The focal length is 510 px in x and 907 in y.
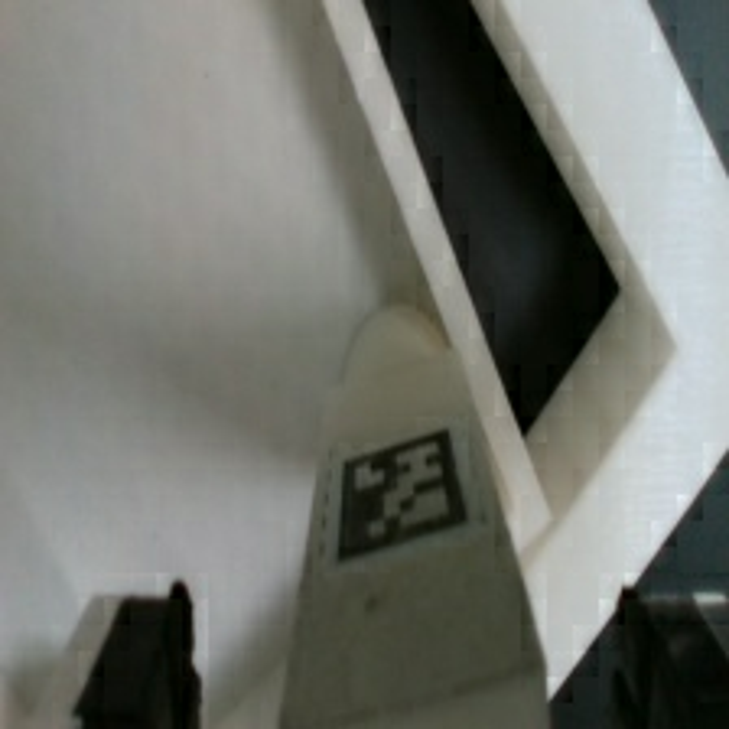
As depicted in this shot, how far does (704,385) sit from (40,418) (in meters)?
0.155

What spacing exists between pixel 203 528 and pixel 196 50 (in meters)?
0.070

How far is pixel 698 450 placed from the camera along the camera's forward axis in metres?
0.116

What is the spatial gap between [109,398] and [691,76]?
0.152 m

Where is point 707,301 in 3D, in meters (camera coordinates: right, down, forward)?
(0.072, -0.007, 0.110)

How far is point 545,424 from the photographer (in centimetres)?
13.8

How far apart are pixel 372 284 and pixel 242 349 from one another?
0.114 feet

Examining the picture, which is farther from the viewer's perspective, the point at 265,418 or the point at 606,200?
the point at 265,418

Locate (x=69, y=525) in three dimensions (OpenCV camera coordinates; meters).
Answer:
(-0.076, 0.024, 0.131)

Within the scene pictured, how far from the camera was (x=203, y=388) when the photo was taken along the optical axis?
0.451 ft

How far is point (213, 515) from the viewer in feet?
0.465

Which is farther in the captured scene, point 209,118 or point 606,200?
point 209,118

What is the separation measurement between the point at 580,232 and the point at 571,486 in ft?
0.124

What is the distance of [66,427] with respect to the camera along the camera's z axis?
12.6cm

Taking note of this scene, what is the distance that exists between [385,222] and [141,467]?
0.232 ft

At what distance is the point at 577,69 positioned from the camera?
0.334 feet

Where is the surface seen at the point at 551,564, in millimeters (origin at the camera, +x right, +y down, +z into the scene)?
(44, 28, 123)

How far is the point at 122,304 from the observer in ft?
0.411

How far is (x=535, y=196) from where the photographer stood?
133 millimetres

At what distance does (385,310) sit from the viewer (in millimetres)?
132
